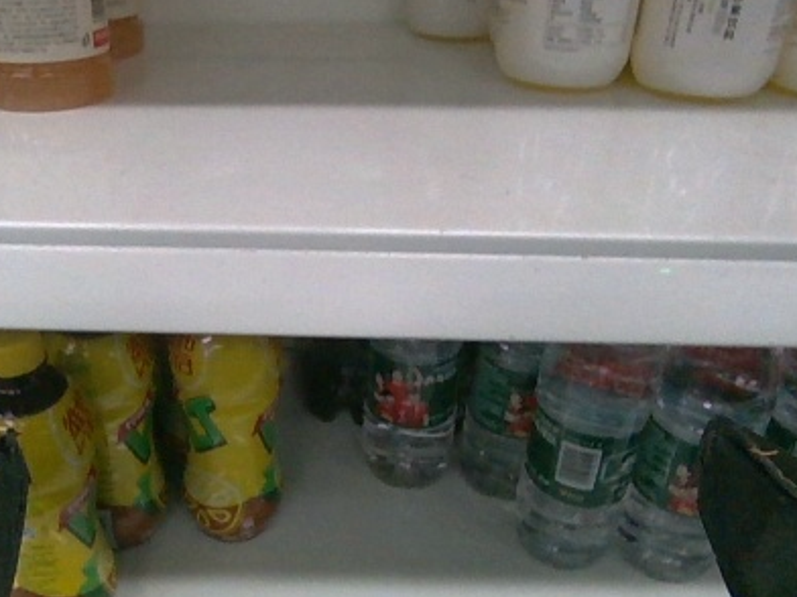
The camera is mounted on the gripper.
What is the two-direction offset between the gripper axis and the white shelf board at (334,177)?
Right by 13 mm and down by 51 mm.
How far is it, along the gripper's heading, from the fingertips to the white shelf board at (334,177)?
212 mm.
